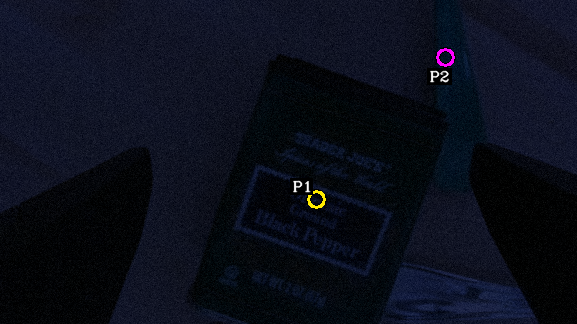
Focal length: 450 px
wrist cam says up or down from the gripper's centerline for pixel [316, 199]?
down
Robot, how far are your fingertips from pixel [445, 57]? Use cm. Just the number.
7.5
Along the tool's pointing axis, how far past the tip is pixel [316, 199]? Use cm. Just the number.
1.8
